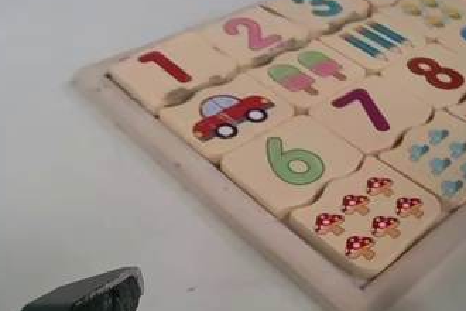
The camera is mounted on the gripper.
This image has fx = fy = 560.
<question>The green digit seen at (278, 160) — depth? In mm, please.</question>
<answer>161</answer>
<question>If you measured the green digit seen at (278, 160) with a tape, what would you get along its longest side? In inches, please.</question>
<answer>0.7</answer>
